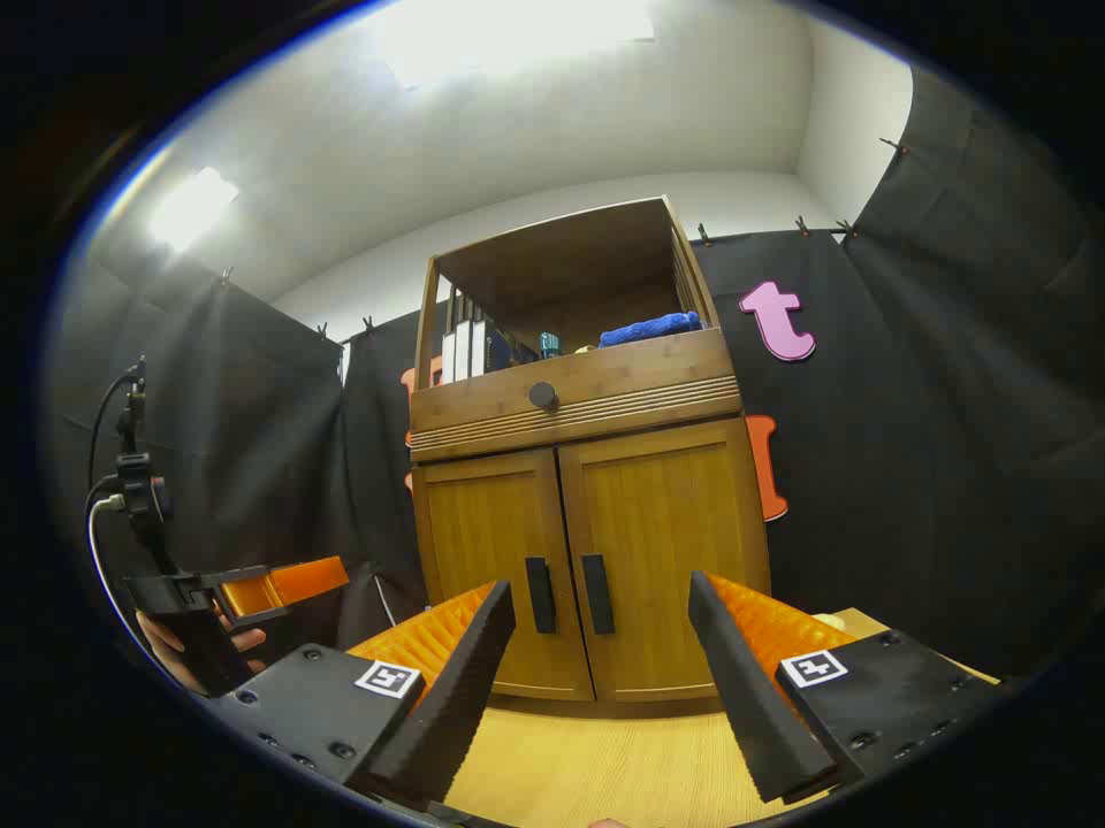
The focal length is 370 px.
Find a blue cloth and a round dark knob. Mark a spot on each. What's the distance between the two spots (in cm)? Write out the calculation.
Blue cloth: at (672, 323), depth ≈ 61.3 cm
Round dark knob: at (545, 395), depth ≈ 55.6 cm
Offset across the image ≈ 26.0 cm
Depth offset = 61.3 − 55.6 = 5.7 cm
Total distance = √(offset across the image² + depth offset²) = √(26.0² + 5.7²) = 26.6 cm
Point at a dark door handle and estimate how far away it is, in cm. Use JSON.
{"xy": [595, 579], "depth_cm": 49.3}
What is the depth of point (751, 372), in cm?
101.5
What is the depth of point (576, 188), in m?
1.998
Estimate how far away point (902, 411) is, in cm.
83.6
